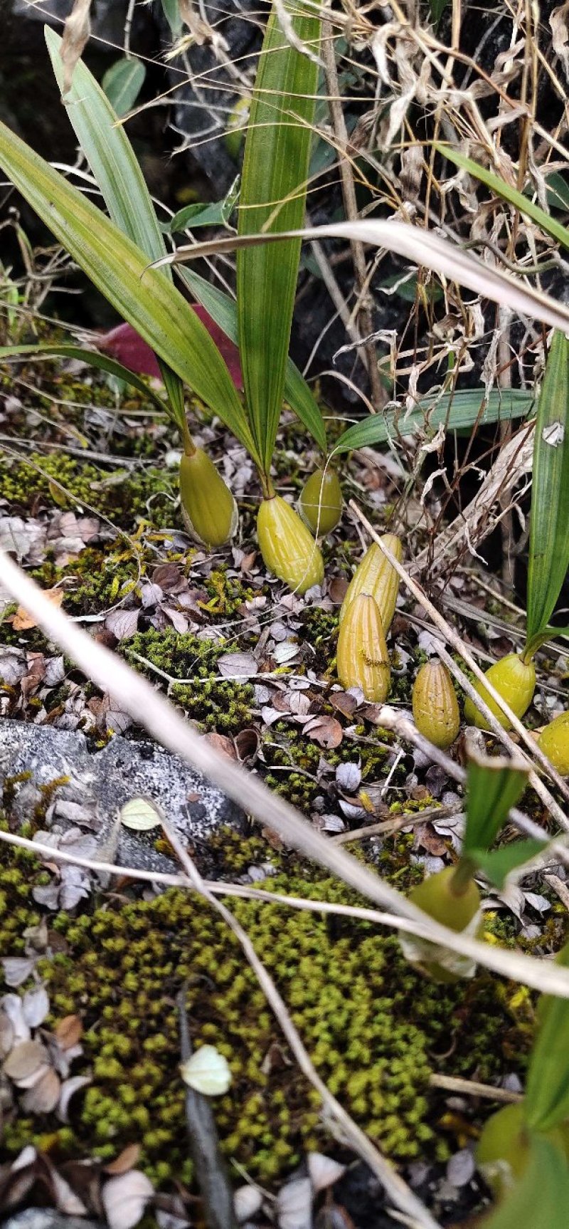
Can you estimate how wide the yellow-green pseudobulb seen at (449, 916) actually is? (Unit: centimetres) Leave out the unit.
1.9

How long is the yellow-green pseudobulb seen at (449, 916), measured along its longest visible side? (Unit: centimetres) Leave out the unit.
2.8

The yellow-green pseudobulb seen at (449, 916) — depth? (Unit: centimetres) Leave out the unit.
24.1

